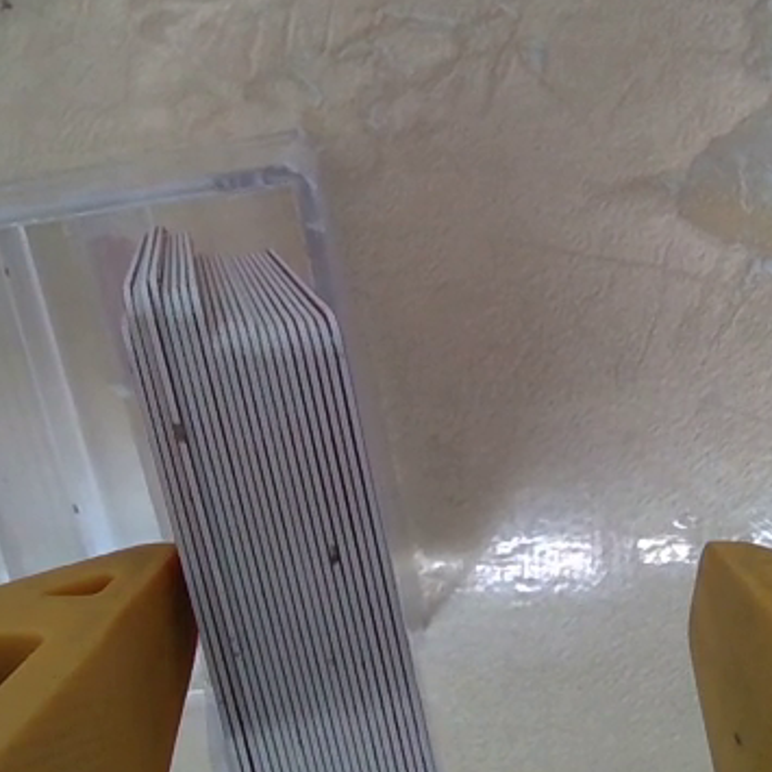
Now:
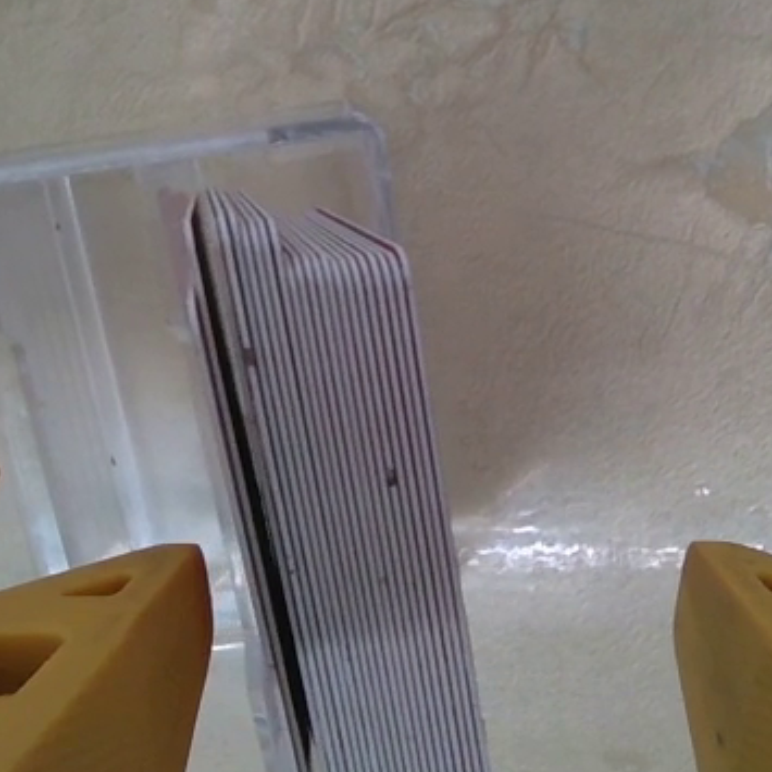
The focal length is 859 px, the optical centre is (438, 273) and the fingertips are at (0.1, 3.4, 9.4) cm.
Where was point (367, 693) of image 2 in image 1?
out of view
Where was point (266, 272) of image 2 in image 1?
[190, 341]
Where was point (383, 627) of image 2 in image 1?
[334, 708]
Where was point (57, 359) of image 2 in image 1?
[10, 408]
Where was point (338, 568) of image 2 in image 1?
[283, 650]
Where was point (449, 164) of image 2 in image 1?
[411, 191]
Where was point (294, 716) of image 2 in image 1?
out of view
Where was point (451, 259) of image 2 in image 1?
[417, 289]
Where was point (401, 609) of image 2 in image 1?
[351, 690]
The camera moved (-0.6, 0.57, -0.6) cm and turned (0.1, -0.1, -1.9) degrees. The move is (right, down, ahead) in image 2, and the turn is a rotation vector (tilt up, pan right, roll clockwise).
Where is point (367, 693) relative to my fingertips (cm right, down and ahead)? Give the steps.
Same point in image 1: out of view, so can't triangulate
Depth ≈ 9.4 cm
Right of the camera = (x - centre x) · depth / focal length = (367 - 438) · 9.4 / 859 = -0.8 cm
Down from the camera = (y - centre y) · depth / focal length = (693 - 273) · 9.4 / 859 = 4.6 cm
Offset = (right, down, depth) - fingertips = (-0.8, 4.6, 9.4) - (0.1, 3.4, 9.4) = (-0.9, 1.2, 0.0) cm
Between the fingers? maybe
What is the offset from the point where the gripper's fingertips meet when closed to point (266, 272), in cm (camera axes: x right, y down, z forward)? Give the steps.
Same point in image 1: (190, 341)
Lens distortion: small
Without the rotation = (190, 341) rotated by (-0.1, 0.1, 1.9) degrees = (189, 334)
Disparity in x = 189 - 266 = -77 px
Pixels from centre = 189 - 438 = -249 px
Depth = (focal length · move right - pixels from centre · move ahead) / disparity = (859 · (-0.6) - (-249) · (-0.6)) / (-77) = (-515.4 - 149.4) / (-77) = -664.8 / (-77) = 8.6 cm
Right of the camera = (x - centre x) · depth / focal length = (266 - 438) · 8.6 / 859 = -1.7 cm
Down from the camera = (y - centre y) · depth / focal length = (272 - 273) · 8.6 / 859 = 0.0 cm
Offset = (right, down, depth) - fingertips = (-1.7, 0.0, 8.6) - (0.1, 3.4, 9.4) = (-1.8, -3.4, -0.8) cm
Between the fingers? no
